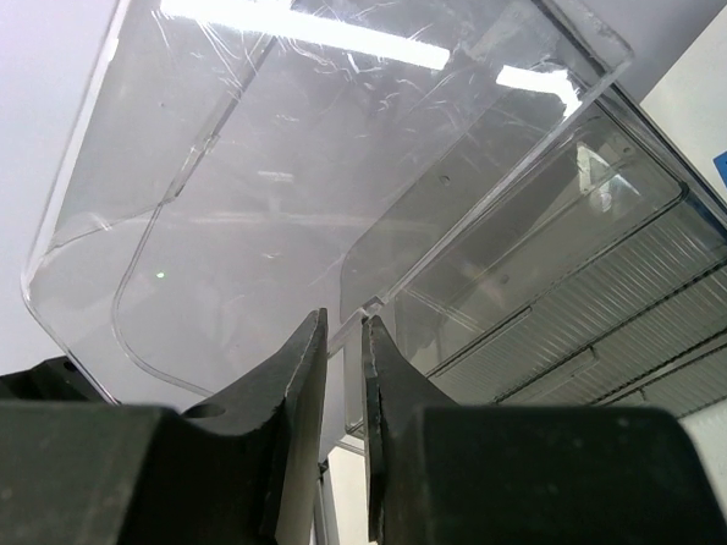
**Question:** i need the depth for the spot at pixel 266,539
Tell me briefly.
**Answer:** 7.0 centimetres or so.

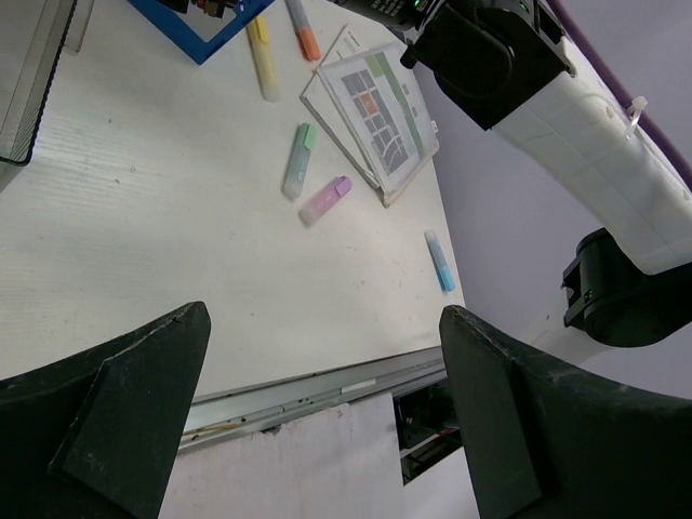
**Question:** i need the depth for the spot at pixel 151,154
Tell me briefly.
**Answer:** 39.1 centimetres or so.

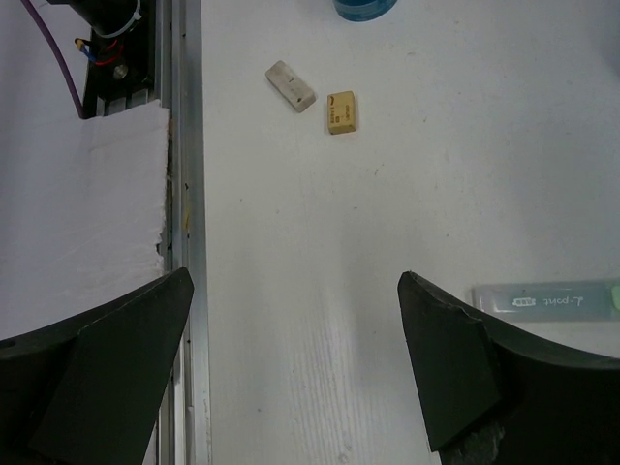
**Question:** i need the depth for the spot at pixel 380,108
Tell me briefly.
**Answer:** 31.5 centimetres or so.

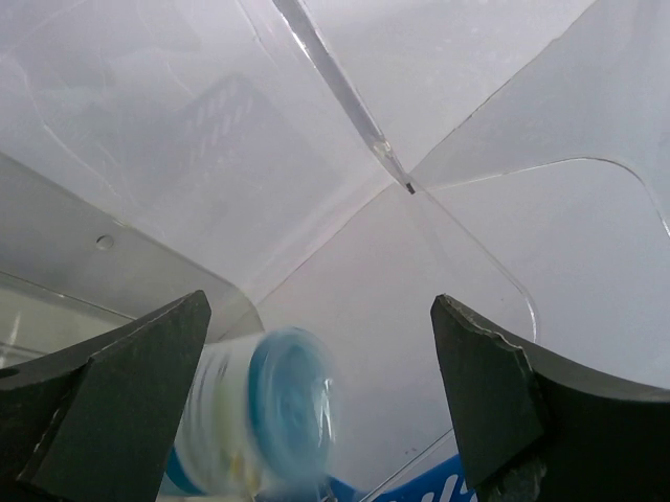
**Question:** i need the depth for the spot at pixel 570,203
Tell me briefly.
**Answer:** 50.6 centimetres or so.

